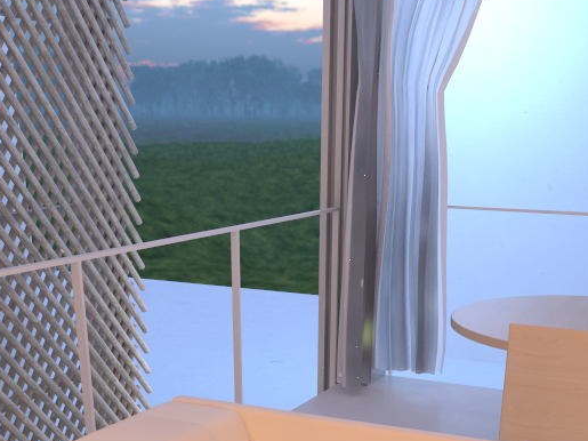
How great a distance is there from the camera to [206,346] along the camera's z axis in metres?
9.51

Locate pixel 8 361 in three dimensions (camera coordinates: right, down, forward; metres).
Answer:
(-1.21, 0.58, 4.05)

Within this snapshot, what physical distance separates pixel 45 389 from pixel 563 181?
555 centimetres

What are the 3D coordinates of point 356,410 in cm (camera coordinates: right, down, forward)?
(17, 49, 248)

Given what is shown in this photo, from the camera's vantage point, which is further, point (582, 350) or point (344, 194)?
point (344, 194)

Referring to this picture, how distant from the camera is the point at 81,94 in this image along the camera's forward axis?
4665 mm

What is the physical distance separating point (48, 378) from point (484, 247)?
5440 millimetres

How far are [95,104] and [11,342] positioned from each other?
127 cm

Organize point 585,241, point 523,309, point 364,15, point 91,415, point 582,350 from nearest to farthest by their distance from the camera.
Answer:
point 582,350 < point 91,415 < point 523,309 < point 364,15 < point 585,241

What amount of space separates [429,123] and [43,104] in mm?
2287

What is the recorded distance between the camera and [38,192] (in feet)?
14.2

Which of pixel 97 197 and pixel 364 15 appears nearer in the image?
pixel 364 15

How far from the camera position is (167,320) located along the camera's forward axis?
35.4ft

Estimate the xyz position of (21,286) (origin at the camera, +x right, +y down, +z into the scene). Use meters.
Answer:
(-1.17, 0.28, 4.18)

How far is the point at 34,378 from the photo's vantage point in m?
4.33

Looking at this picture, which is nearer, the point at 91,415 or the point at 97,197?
the point at 91,415

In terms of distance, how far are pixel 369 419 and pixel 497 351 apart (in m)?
6.78

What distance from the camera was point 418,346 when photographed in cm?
262

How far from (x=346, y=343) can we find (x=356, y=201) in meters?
0.36

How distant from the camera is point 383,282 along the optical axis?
268cm

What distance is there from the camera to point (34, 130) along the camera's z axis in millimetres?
4303

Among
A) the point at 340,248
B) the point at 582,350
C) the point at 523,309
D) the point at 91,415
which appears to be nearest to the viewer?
the point at 582,350

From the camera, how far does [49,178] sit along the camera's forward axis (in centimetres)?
439
